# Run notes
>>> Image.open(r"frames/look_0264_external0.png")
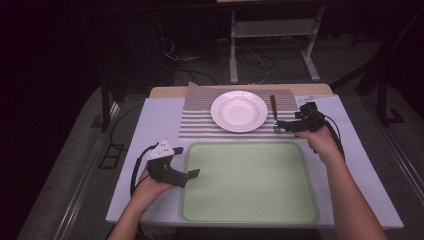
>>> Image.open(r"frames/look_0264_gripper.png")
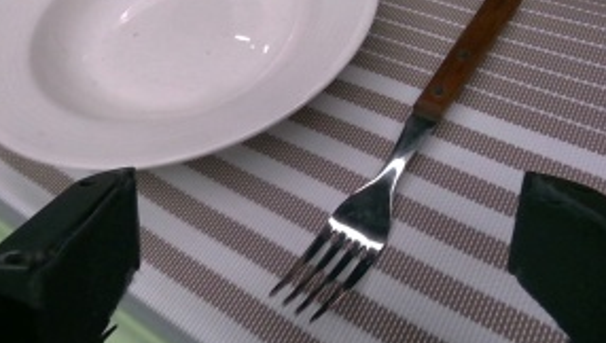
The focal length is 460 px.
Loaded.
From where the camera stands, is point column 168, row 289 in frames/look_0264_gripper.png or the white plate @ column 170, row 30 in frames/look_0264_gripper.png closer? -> Point column 168, row 289 in frames/look_0264_gripper.png
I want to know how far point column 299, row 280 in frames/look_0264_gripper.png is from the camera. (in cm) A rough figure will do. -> ~18 cm
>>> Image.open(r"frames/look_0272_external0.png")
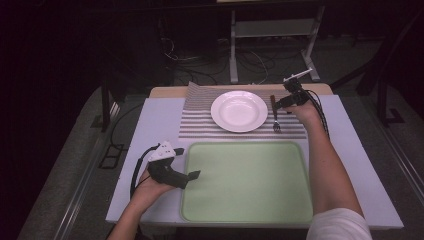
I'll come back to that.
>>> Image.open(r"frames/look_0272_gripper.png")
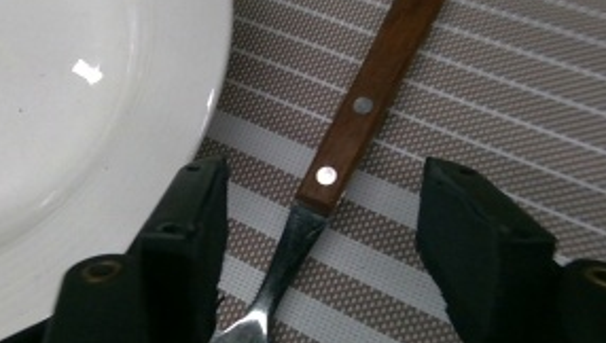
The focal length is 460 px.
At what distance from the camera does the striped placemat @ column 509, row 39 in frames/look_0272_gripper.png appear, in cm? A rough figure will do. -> ~17 cm
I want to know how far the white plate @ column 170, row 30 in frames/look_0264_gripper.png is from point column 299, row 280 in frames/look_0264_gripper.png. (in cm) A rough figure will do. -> ~16 cm
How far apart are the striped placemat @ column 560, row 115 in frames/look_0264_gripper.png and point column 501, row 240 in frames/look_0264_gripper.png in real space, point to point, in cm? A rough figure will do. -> ~7 cm
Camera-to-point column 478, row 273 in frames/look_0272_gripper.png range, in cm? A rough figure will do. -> ~8 cm
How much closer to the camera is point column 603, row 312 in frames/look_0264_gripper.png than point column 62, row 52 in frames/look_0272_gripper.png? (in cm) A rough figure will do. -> 10 cm
